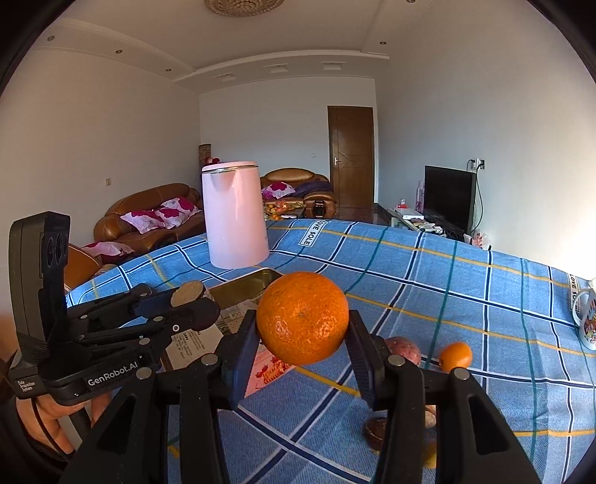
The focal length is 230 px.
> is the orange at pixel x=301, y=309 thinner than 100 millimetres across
Yes
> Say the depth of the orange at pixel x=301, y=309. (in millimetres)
98 millimetres
